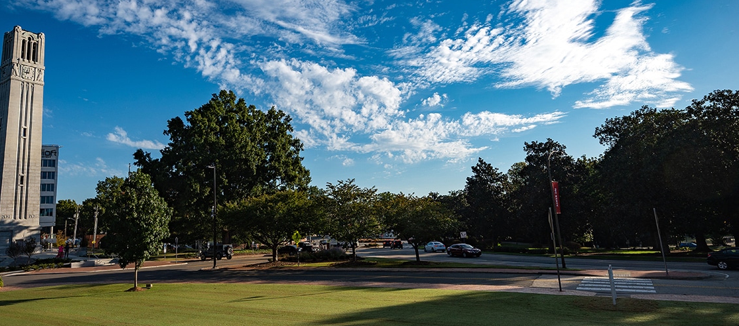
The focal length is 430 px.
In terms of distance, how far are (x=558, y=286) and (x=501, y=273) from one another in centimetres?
658

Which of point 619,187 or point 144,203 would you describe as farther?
point 619,187

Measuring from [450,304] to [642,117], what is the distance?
42548 millimetres

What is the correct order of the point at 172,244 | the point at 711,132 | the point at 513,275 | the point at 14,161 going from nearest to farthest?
1. the point at 513,275
2. the point at 711,132
3. the point at 14,161
4. the point at 172,244

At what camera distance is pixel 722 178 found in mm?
38938

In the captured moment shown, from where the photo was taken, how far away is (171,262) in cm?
4492

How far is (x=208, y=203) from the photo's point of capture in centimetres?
5025

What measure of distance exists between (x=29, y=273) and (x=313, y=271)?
1023 inches

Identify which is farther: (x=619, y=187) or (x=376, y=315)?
(x=619, y=187)

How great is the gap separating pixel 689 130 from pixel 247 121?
155 ft

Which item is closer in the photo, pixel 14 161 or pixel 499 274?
pixel 499 274

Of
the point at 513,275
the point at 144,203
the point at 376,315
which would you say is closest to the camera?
the point at 376,315

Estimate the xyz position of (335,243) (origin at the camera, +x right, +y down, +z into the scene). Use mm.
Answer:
(-6236, 13820, 75161)

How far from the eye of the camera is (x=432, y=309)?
14.3 m

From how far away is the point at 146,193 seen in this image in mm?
21402

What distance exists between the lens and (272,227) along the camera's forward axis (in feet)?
120

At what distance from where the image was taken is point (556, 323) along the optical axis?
1215 centimetres

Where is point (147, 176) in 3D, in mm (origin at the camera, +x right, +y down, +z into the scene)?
(-11804, 739, 22022)

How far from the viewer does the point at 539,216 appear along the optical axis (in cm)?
5629

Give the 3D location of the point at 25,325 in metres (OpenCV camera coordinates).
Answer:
(-10.69, 5.04, 12.76)

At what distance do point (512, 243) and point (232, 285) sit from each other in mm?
59546

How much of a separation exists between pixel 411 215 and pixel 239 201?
22079 millimetres

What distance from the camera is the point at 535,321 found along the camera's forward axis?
12.4 meters
